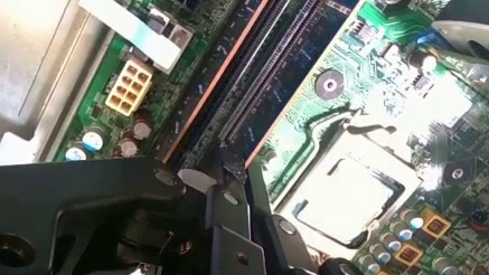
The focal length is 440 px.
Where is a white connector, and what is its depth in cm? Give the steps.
Position in the image: (129, 87)
Edges: (117, 111), (144, 63)
Size in the image = √((144 − 117)² + (111 − 63)²) = 55 px
True size ≈ 2.0 cm
Distance from the camera = focal length × true size ÷ size in the image = 440 × 2.0 ÷ 55 = 16.0 cm
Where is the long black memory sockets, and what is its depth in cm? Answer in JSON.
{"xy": [289, 34], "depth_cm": 15.6}
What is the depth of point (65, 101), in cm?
18.2
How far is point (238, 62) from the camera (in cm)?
15.7
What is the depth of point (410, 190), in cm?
19.4
